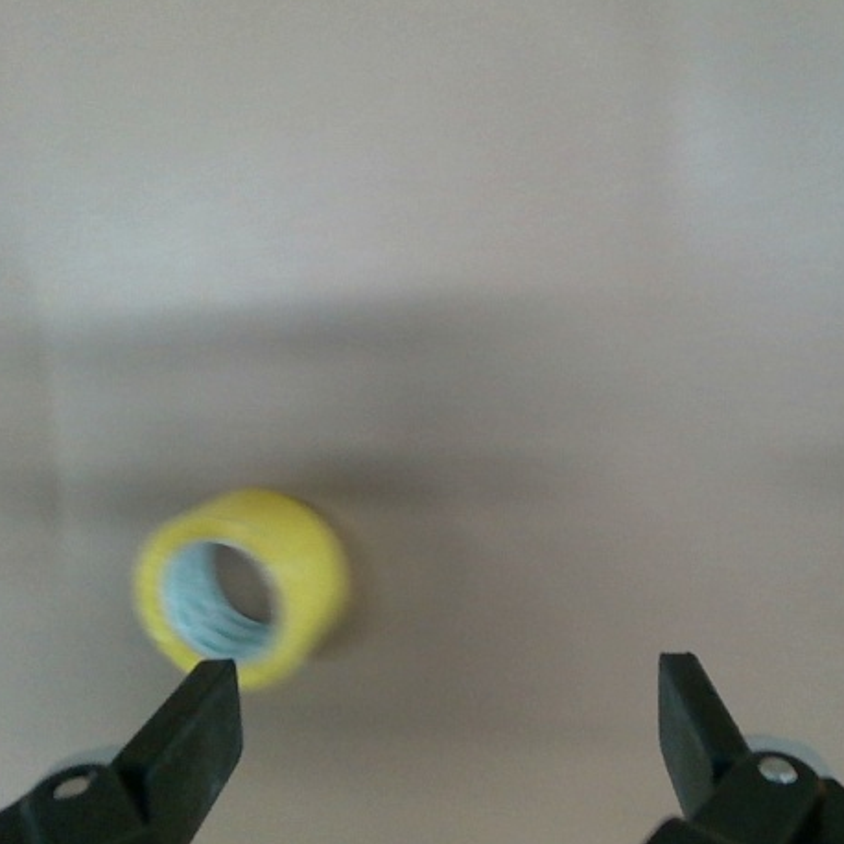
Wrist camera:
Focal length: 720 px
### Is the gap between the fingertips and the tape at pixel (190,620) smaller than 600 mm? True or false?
True

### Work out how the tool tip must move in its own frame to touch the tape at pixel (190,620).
Left by 160 mm / down by 86 mm / forward by 225 mm

